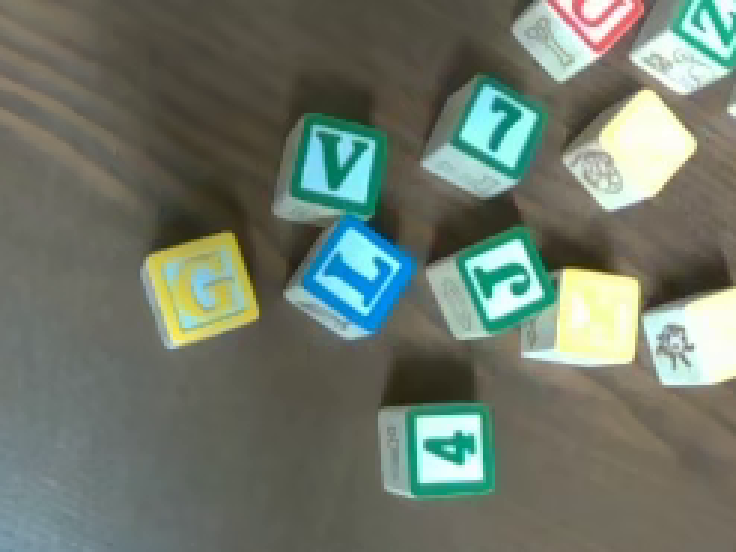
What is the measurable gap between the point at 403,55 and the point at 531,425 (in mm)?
147

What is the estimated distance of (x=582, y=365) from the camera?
0.36 m

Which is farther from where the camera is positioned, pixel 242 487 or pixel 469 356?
pixel 469 356

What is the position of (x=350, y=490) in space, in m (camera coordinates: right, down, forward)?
(-0.007, 0.077, 0.343)

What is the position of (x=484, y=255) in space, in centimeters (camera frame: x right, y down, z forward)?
(3.9, -0.7, 33.6)

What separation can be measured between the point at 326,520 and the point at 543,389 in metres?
0.10

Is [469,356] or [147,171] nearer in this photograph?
[147,171]

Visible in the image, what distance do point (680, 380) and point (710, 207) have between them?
7.6cm

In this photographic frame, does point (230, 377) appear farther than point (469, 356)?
No

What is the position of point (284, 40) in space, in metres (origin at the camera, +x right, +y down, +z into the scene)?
(-0.031, -0.086, 0.359)

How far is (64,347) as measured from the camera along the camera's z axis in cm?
32.2

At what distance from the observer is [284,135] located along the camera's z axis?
1.161 ft

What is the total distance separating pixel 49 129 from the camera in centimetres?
33.0

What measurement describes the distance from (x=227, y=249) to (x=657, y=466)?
0.622 feet

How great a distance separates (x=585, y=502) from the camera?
368 mm

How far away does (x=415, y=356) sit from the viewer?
0.36 meters

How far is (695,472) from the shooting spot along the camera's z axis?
383mm

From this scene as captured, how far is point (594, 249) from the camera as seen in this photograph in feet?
1.26

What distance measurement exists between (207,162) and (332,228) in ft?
0.18

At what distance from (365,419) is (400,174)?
0.09 m

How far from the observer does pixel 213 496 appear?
1.082 feet
